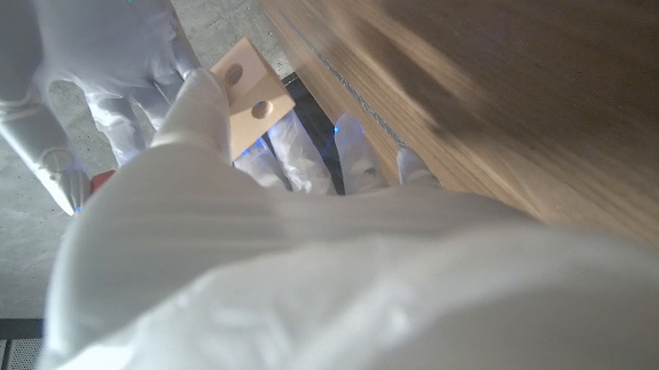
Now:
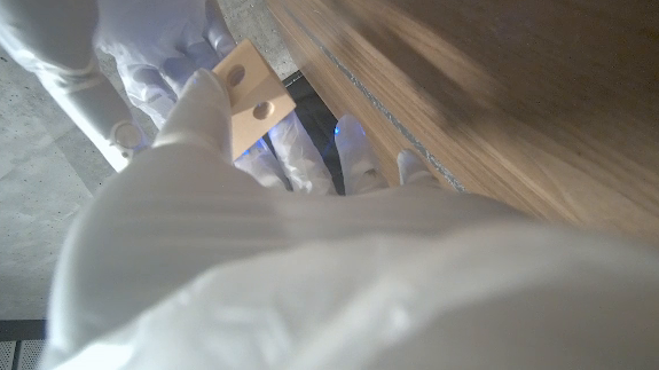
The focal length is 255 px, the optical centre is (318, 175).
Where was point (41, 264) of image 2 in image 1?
[34, 261]
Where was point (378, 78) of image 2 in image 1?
[365, 80]
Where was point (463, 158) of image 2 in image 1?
[441, 156]
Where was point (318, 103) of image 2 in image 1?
[313, 105]
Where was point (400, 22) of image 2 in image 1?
[381, 26]
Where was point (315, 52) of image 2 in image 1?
[308, 54]
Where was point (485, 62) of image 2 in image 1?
[453, 65]
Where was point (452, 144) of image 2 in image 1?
[431, 143]
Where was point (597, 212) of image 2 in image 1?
[551, 202]
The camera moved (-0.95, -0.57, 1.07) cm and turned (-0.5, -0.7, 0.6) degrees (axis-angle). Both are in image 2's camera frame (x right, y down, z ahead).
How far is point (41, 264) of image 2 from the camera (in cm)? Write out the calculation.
Same point in image 1: (34, 261)
Lens distortion: small, but non-square pixels can throw off triangulation
Depth by eye: about 98.6 cm
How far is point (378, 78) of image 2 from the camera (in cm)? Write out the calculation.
Same point in image 1: (365, 80)
Lens distortion: small, but non-square pixels can throw off triangulation
Depth by eye: about 27.6 cm
